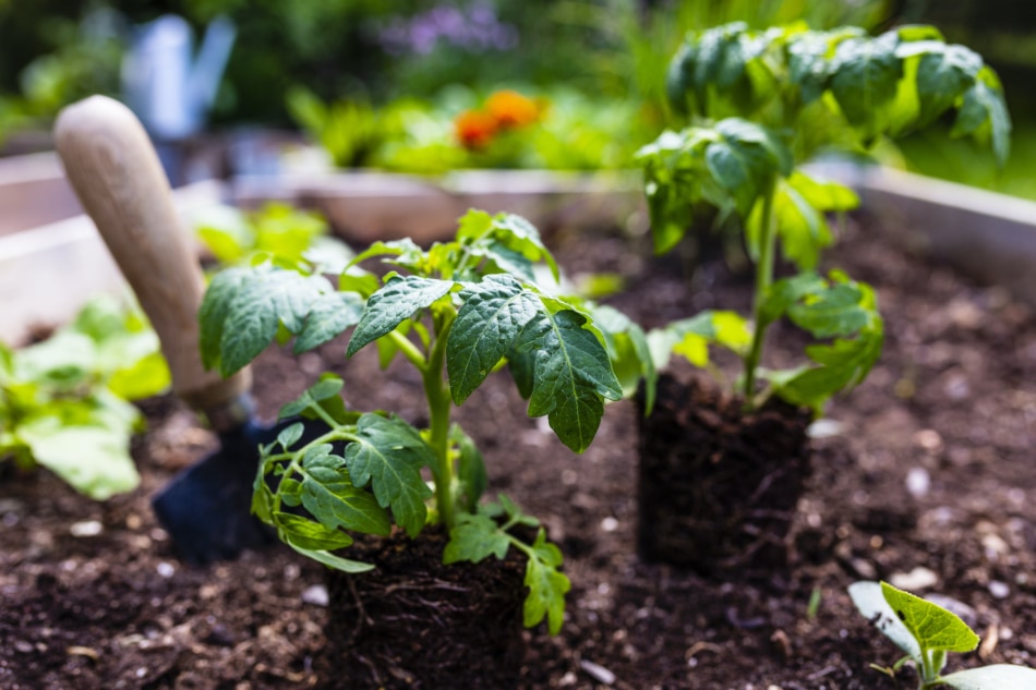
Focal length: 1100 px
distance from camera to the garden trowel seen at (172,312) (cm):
55
